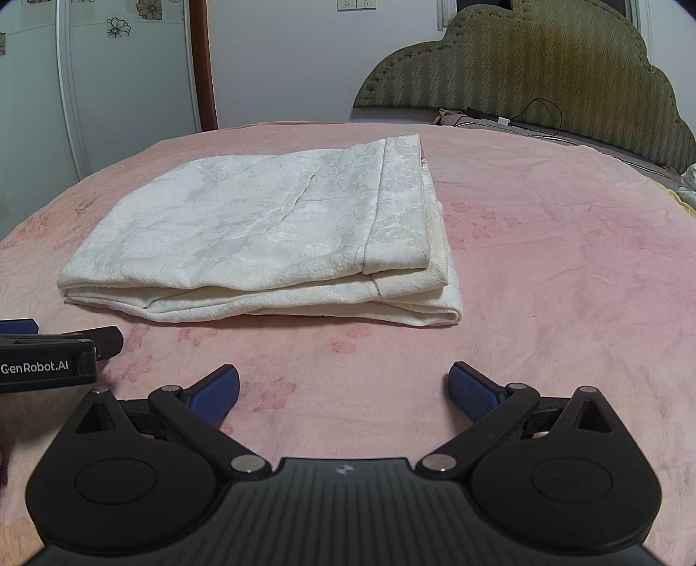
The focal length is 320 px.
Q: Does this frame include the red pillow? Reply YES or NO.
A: NO
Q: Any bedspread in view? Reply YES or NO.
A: YES
